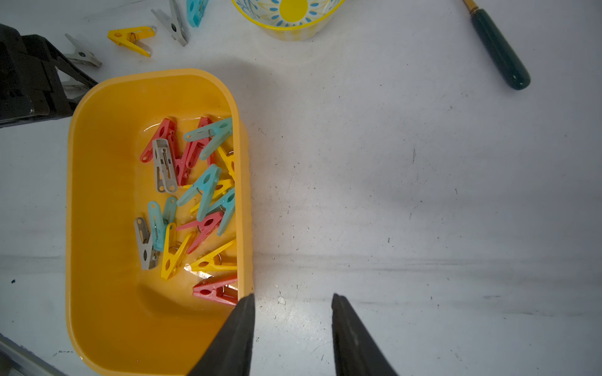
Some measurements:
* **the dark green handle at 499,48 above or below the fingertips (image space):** above
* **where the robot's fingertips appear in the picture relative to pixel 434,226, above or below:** below
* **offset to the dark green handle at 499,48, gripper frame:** 20.1 centimetres right / 11.0 centimetres up / 18.3 centimetres forward
